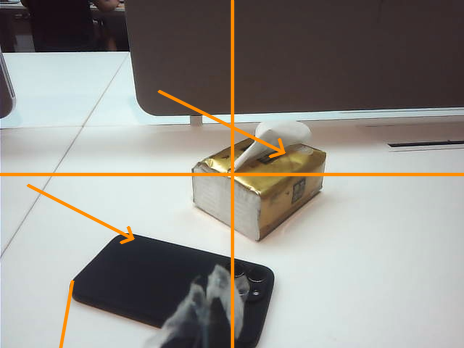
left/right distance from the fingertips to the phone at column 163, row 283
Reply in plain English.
Roughly 0.055 m left.

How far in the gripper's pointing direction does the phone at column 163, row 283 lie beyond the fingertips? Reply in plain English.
0.132 m.

